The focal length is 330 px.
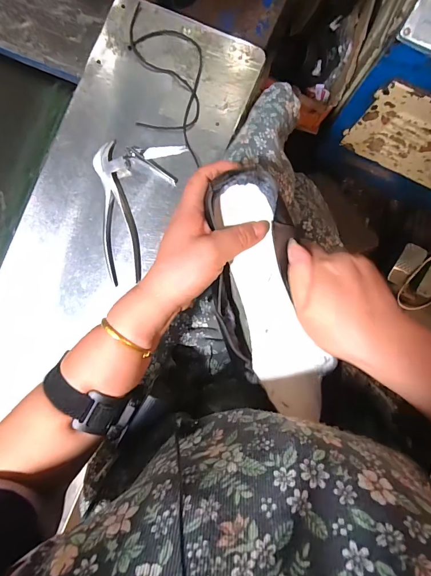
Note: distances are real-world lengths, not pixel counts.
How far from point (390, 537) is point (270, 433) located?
0.272 feet

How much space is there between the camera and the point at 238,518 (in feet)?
0.567

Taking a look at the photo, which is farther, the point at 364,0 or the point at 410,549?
the point at 364,0

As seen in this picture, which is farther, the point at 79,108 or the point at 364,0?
the point at 364,0

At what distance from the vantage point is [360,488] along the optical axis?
0.184 metres

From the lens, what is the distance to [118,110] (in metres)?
0.458

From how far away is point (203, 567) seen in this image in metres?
0.152

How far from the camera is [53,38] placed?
46.4cm

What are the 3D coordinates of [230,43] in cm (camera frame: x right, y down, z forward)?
(2.0, -33.7, 45.5)

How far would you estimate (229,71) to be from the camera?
452mm

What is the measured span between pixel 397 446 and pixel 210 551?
0.272 metres

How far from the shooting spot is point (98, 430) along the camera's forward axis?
283 mm

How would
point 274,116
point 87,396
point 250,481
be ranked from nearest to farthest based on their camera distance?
1. point 250,481
2. point 87,396
3. point 274,116

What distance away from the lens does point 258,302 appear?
304 millimetres

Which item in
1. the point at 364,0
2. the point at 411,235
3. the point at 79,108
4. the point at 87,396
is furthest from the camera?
the point at 411,235

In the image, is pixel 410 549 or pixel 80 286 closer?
pixel 410 549

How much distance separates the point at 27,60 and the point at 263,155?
15.06 inches

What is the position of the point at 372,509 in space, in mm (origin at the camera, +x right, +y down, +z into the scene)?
(82, 116, 173)

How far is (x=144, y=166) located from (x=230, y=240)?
0.257 meters

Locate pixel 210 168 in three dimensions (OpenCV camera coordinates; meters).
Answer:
(-0.005, -0.110, 0.306)

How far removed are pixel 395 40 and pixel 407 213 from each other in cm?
70.9

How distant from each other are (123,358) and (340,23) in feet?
3.390

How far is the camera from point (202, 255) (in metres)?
0.266
